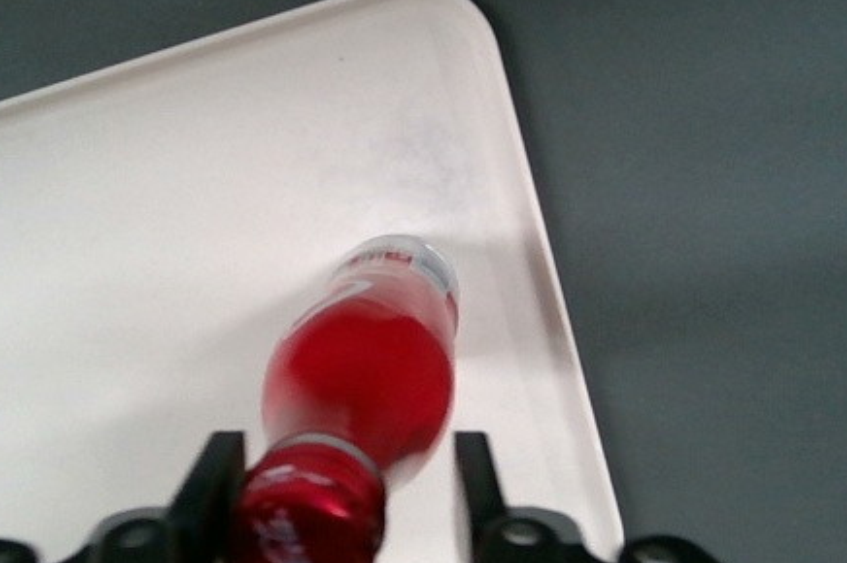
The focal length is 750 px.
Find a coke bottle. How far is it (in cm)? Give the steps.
Pixel: (362, 369)
Edges: (263, 408), (429, 450)
Span in the image = √((429 - 263)² + (450 - 408)²) = 171 px
True span ≈ 4.1 cm
Depth = focal length · true span / span in the image = 750 · 4.1 / 171 = 18.0 cm
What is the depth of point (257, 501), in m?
0.13
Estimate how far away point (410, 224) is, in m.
0.30
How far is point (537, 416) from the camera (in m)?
0.31
